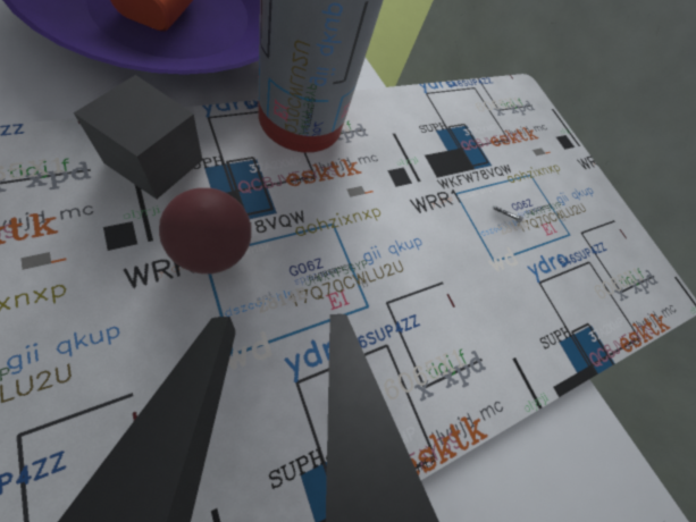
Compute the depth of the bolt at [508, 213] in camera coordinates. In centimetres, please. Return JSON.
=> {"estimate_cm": 23.4}
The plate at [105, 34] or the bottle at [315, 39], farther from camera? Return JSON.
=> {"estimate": "plate"}
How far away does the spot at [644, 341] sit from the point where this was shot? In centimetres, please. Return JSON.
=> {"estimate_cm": 22.4}
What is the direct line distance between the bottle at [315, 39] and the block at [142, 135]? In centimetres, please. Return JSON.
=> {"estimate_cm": 8.8}
